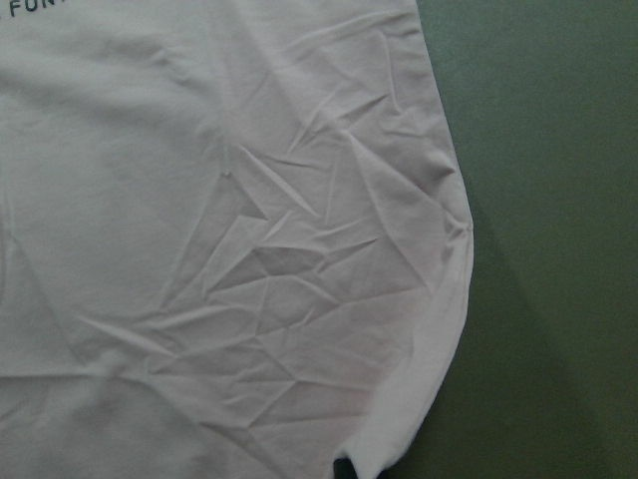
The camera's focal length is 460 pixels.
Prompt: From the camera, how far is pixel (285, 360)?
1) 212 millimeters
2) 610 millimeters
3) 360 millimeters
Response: 1

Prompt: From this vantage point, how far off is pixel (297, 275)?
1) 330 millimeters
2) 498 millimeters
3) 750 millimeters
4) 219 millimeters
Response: 4

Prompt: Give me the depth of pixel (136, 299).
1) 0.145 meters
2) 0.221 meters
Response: 2

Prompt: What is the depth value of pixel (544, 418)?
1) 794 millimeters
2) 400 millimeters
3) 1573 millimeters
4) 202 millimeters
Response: 4

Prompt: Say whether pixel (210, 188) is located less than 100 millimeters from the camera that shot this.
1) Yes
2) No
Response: 2

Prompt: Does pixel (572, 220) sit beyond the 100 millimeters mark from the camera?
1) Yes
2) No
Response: 1

